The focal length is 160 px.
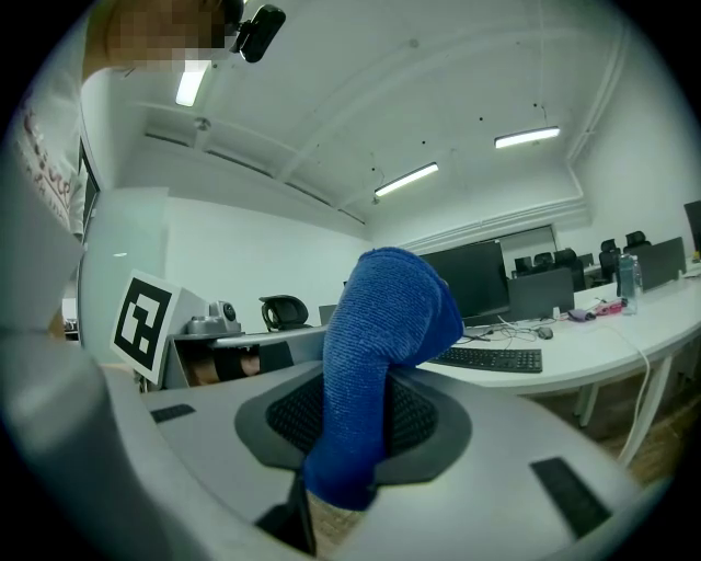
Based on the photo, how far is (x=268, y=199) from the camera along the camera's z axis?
239.3 centimetres

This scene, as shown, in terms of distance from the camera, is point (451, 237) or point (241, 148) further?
point (451, 237)

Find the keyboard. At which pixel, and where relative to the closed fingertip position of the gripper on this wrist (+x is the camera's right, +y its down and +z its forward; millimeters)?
(487, 359), offset (464, 220, 334)

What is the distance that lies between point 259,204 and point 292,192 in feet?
2.681

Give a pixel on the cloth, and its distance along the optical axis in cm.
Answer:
(382,329), 8.7 cm

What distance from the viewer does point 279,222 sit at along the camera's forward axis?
8.079ft

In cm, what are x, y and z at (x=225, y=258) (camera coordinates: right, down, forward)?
(-159.2, -27.0, 173.0)

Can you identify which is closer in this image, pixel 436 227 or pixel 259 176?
pixel 259 176

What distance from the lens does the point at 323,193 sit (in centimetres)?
340.2

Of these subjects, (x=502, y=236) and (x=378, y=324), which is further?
(x=502, y=236)

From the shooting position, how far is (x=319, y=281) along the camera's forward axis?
2796 mm

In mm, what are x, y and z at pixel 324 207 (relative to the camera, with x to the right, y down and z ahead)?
(-642, -1581, 3413)

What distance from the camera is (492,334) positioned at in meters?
0.656

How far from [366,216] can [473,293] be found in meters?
4.226

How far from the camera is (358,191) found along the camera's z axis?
332.9 centimetres

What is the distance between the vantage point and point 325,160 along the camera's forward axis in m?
2.518

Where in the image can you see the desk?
[613,350]

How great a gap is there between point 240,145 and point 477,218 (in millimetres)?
4429

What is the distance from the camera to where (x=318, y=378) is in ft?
0.280

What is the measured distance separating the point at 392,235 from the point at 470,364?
12.873 feet
